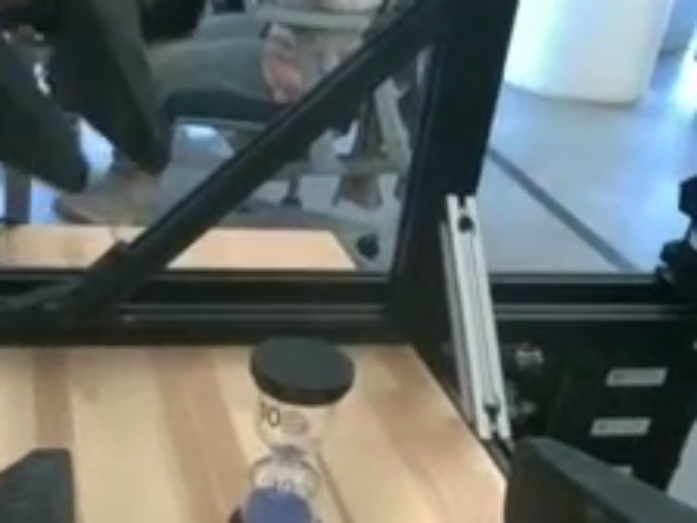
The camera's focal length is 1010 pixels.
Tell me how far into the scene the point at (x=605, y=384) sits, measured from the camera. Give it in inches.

Looks like 29.7 inches.

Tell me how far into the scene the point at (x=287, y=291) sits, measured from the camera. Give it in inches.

Looks like 27.9 inches.

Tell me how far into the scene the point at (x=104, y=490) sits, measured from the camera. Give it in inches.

Looks like 19.5 inches.

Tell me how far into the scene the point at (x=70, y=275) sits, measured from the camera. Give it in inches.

Looks like 26.1 inches.

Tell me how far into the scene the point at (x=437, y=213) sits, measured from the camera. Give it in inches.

Looks like 25.7 inches.

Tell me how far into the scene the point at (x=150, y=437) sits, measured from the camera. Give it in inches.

Looks like 21.5 inches.

